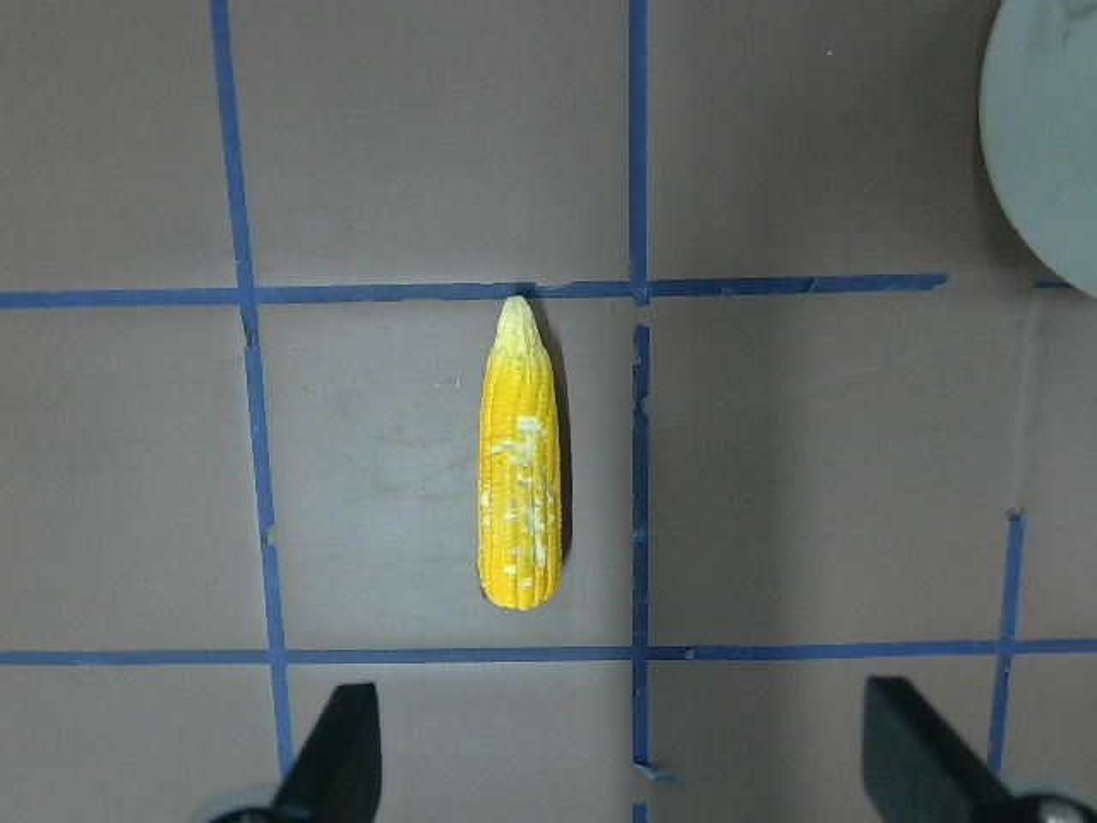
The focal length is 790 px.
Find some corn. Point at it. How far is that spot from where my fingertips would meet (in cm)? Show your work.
Where the fingertips would meet: pixel (614, 699), depth ≈ 16.0 cm
Corn: pixel (520, 432), depth ≈ 45.3 cm
Ahead = object depth - fingertip depth = 45.3 - 16.0 = 29.3 cm
Right of the fingertips ≈ -3.2 cm
Down from the fingertips ≈ -4.5 cm
Total distance = √(ahead² + right² + down²) = √(29.3² + (-3.2)² + (-4.5)²) = 29.8 cm
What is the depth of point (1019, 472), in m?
0.50
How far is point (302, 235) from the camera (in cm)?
47.6
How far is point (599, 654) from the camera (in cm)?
52.6
